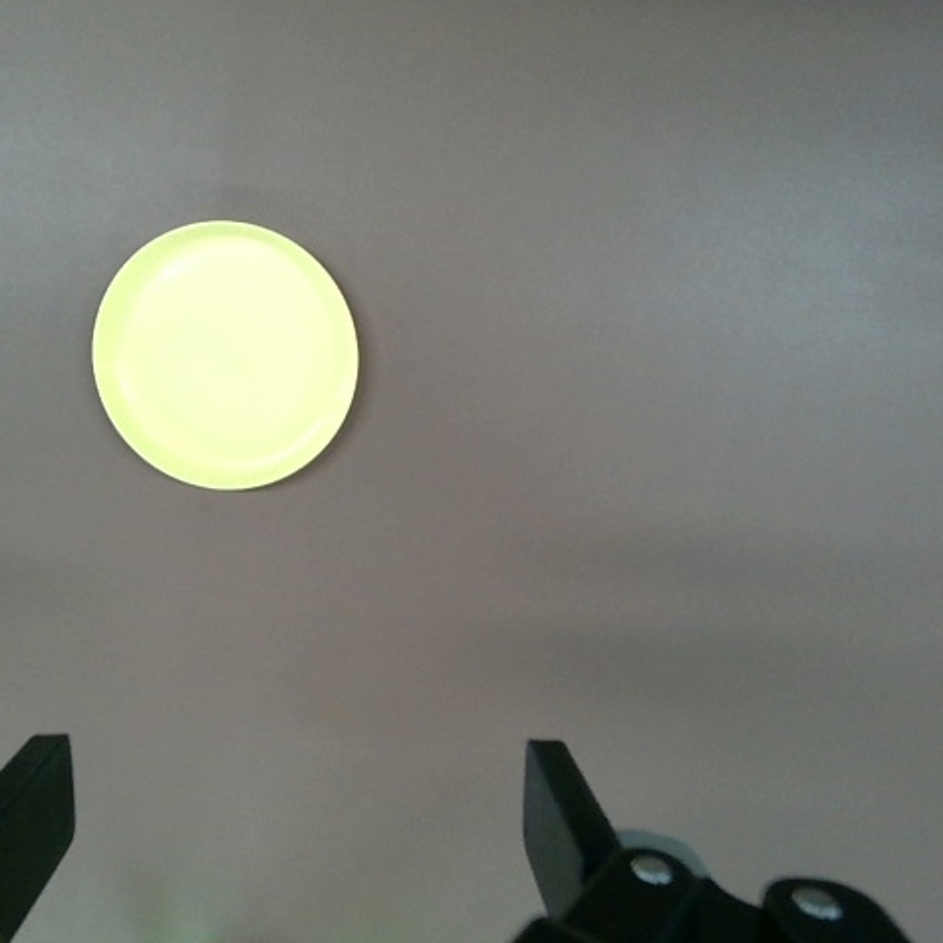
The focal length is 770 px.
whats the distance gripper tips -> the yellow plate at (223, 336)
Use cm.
41.9
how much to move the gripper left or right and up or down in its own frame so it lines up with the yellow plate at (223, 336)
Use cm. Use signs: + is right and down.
-8.1, -11.6
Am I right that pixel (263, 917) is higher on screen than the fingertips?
no
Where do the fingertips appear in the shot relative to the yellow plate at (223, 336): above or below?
below
